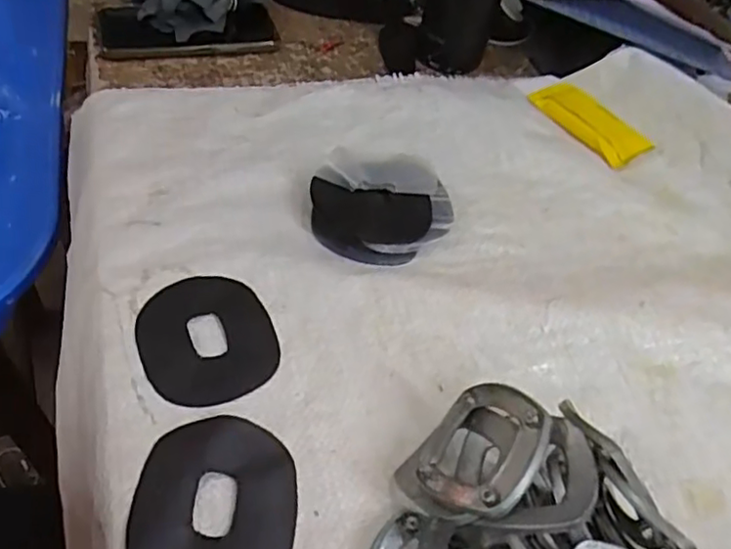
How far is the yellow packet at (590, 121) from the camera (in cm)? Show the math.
Edge pixels: (544, 87), (635, 159)
Physical size ≈ 10.0 cm
Size in pixels = sqrt((635 - 544)^2 + (159 - 87)^2) = 116 px
Focal length ≈ 630 px
Depth = focal length * physical size / size in pixels = 630 * 10.0 / 116 = 54.3 cm
